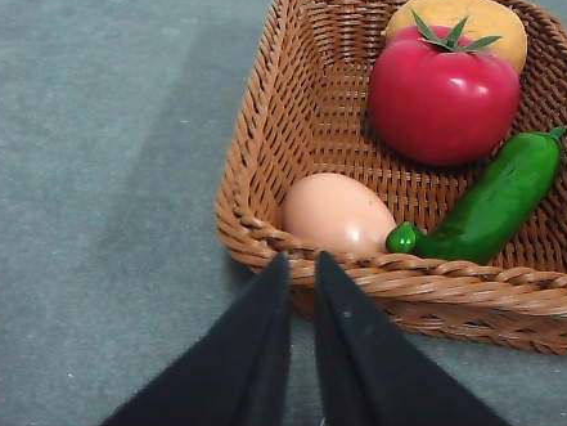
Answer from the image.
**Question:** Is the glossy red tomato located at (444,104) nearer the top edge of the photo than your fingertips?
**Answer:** Yep.

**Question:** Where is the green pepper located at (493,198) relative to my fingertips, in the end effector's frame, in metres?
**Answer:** In the end effector's own frame, reaching the green pepper located at (493,198) takes a move of 0.089 m to the right, 0.056 m down and 0.142 m forward.

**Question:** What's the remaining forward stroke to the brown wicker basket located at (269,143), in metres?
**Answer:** 0.147 m more.

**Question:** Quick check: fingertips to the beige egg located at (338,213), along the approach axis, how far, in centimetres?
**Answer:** Around 10.7 cm to go.

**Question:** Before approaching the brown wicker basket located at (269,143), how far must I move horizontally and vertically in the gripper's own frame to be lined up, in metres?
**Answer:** To center the brown wicker basket located at (269,143) on the tool axis, the gripper moves 0.017 m to the left and 0.030 m down.

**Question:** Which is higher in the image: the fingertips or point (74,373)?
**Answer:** In the image, the fingertips appear higher than point (74,373).

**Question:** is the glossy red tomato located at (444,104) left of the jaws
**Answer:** nope

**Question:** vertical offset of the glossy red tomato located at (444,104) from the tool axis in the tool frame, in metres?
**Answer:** The up/down move of the end effector in its own frame that lines it up with the glossy red tomato located at (444,104) is 0.022 m down.

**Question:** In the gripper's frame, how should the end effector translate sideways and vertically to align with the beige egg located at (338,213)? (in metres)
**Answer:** The in-plane displacement from the gripper axis to the beige egg located at (338,213) amounts to 0.014 m to the right and 0.045 m down.

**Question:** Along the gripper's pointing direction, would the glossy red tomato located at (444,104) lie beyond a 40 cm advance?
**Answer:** nope

